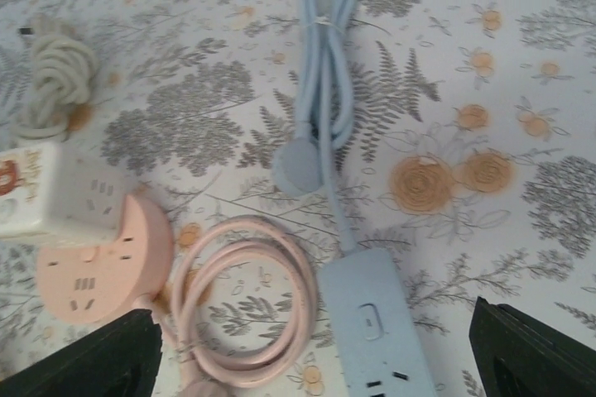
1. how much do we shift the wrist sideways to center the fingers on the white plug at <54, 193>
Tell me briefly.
Estimate: 0.158 m left.
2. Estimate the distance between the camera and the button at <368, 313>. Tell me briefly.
0.192 m, roughly.
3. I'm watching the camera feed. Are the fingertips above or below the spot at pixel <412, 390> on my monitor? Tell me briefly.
The fingertips appear above the spot at pixel <412, 390> in the image.
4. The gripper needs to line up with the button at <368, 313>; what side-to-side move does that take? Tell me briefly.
Maybe 0.025 m right.
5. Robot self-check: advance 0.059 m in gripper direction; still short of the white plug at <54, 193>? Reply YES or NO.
YES
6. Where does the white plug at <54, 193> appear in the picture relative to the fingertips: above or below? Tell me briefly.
The white plug at <54, 193> appears above the fingertips in the picture.
